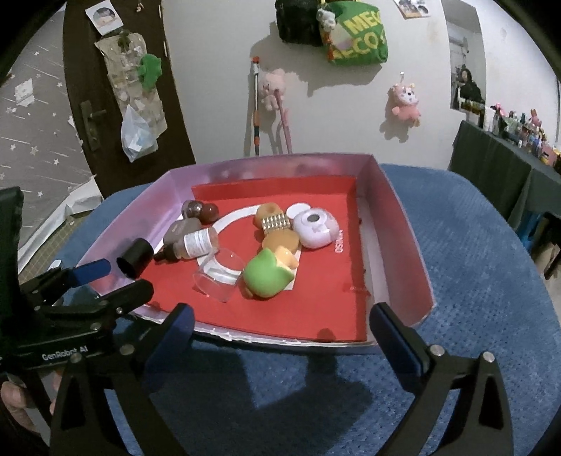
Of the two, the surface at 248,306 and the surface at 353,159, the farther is the surface at 353,159.
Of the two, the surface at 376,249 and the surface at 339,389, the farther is the surface at 376,249.
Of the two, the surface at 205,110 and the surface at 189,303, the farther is the surface at 205,110.
